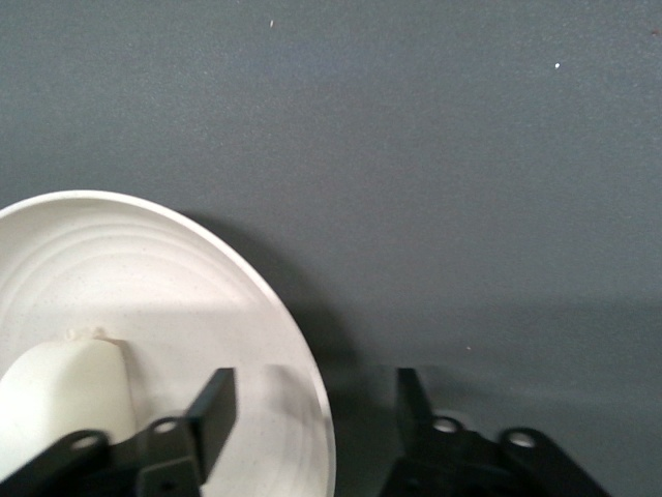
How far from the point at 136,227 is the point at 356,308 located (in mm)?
97

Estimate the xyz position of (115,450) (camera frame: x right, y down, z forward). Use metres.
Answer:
(-0.062, 0.057, 0.112)

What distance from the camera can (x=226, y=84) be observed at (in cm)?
16.3

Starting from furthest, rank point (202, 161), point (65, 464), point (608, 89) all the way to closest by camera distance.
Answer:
point (202, 161), point (608, 89), point (65, 464)

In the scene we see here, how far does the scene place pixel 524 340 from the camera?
15.4 cm

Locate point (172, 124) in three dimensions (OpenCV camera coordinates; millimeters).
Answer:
(-69, -53, 170)

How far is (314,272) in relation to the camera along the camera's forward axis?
0.544ft

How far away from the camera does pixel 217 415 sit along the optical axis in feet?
0.458

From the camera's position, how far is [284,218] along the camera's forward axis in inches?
6.52

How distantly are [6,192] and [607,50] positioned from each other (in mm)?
259

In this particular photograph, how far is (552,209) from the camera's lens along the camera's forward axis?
0.483ft

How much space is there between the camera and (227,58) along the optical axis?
0.532 ft

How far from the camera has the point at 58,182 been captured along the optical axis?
183mm

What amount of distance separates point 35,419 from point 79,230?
0.075 meters

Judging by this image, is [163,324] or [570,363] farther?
[163,324]

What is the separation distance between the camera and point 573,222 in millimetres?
146

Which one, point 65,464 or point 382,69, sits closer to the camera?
point 65,464

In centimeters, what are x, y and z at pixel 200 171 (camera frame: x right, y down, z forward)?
(-5.7, -3.3, 17.0)

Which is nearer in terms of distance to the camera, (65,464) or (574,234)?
(65,464)

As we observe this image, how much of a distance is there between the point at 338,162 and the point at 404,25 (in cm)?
5.6

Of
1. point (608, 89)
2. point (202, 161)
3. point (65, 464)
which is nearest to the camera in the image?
point (65, 464)

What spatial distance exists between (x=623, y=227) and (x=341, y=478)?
0.497 feet

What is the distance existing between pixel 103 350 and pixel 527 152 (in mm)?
188
